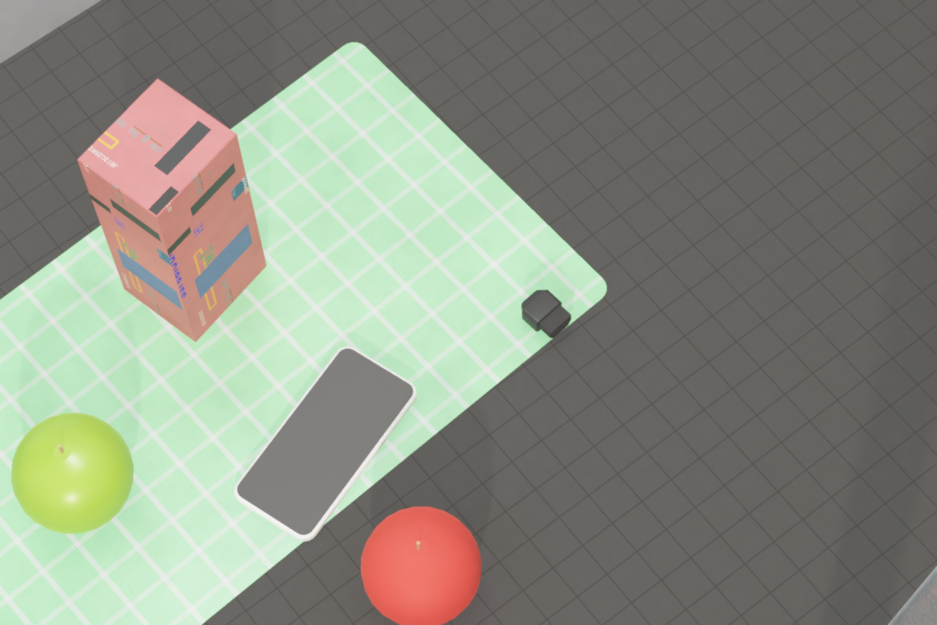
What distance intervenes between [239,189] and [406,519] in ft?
0.838

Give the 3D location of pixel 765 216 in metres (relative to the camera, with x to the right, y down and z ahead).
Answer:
(0.222, -0.072, 1.664)

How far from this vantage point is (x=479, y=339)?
162.5cm

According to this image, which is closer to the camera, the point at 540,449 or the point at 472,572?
the point at 472,572

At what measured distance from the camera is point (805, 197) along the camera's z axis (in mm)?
1671

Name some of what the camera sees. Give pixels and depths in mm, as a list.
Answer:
- phone [325,443]: 1583 mm

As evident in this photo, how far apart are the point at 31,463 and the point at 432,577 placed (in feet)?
0.936

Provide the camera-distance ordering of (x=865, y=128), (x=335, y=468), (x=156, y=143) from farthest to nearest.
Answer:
(x=865, y=128) → (x=335, y=468) → (x=156, y=143)

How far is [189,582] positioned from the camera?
5.079 ft

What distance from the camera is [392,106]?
5.621 feet

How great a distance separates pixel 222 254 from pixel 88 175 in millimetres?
131

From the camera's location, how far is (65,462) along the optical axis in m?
1.506

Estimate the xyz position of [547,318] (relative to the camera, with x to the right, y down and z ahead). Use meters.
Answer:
(0.057, 0.005, 1.615)

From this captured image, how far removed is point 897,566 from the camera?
154.2 centimetres

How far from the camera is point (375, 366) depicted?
63.32 inches

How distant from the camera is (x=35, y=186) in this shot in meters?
1.689

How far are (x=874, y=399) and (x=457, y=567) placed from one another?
338 millimetres
